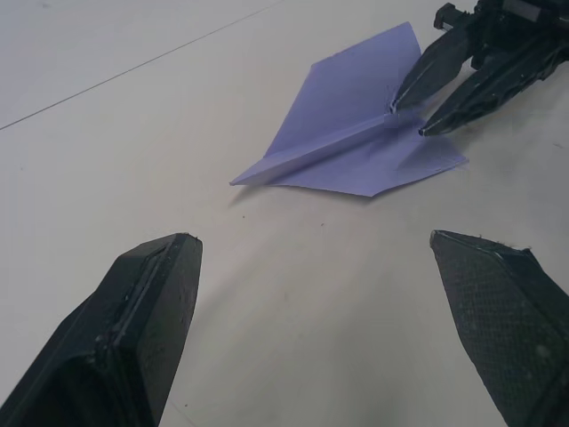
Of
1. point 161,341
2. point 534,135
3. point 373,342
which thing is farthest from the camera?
point 534,135

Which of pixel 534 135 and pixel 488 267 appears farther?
pixel 534 135

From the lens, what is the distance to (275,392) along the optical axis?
0.138 metres

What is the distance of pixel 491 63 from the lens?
18.2 cm

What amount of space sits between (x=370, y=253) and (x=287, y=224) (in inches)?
1.80

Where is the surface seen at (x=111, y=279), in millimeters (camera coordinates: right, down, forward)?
(-33, 13, 66)

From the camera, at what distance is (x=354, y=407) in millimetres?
134

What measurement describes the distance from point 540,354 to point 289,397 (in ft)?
0.334

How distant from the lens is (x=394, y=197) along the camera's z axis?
198mm

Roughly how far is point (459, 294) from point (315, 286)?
90mm

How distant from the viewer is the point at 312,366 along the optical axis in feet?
0.479

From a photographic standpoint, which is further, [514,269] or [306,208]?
[306,208]

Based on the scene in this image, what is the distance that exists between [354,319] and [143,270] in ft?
0.374

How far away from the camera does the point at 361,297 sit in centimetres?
16.5

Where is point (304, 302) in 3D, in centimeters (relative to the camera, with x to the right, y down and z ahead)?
(0.9, 4.2, 16.5)

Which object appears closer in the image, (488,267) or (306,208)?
(488,267)

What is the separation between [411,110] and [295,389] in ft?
0.582

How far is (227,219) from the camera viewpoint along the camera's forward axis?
19.0cm

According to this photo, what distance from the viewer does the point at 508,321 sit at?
0.220 ft

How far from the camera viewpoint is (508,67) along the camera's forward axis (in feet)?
0.580

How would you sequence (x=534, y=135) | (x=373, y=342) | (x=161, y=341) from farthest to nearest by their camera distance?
(x=534, y=135) > (x=373, y=342) > (x=161, y=341)

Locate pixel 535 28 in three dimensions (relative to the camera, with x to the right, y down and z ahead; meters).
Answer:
(0.134, -0.098, 0.184)
